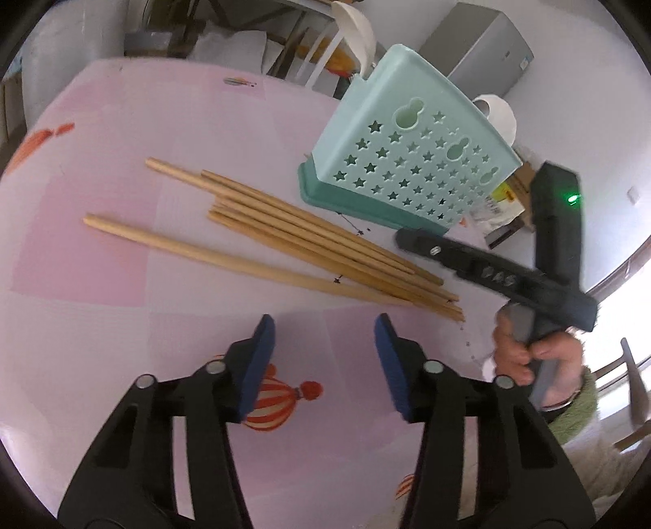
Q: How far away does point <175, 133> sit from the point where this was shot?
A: 169 millimetres
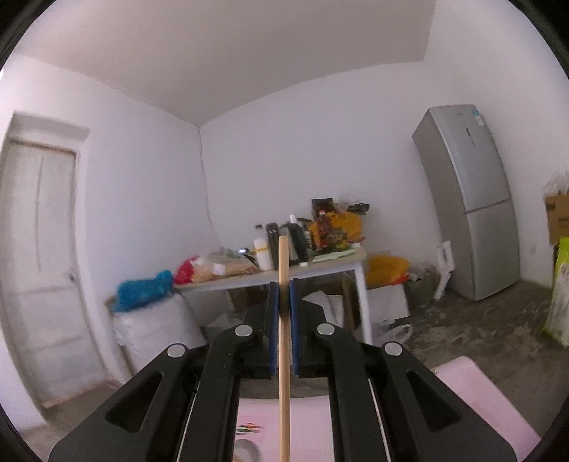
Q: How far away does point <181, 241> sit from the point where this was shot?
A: 2054 millimetres
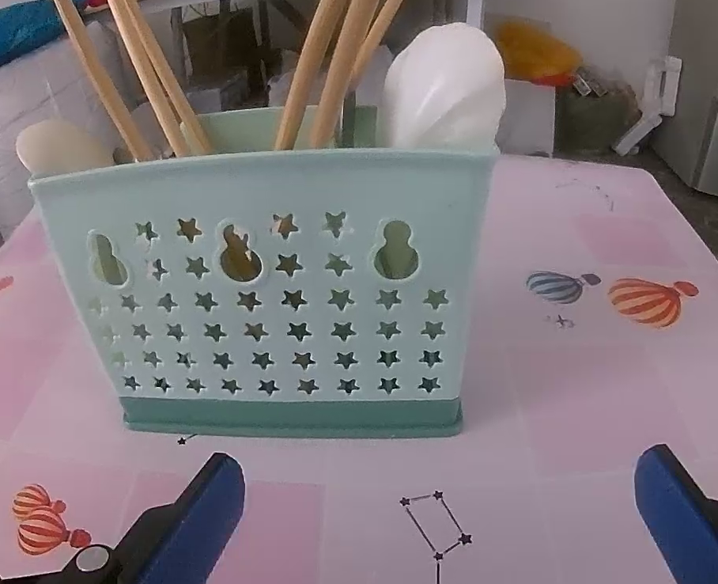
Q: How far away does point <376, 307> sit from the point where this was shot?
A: 196 millimetres
